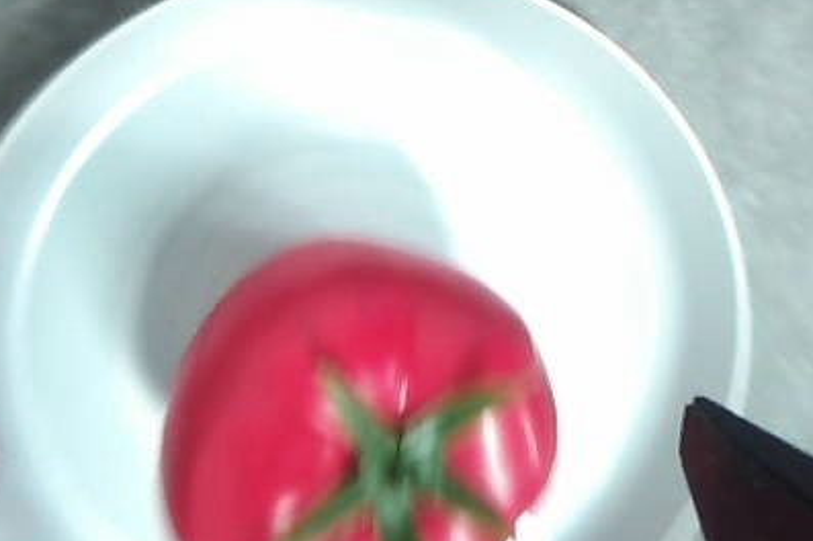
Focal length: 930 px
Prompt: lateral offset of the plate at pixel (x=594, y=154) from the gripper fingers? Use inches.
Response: 2.2 to the right

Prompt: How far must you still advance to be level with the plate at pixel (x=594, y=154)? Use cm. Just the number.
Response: 9.8

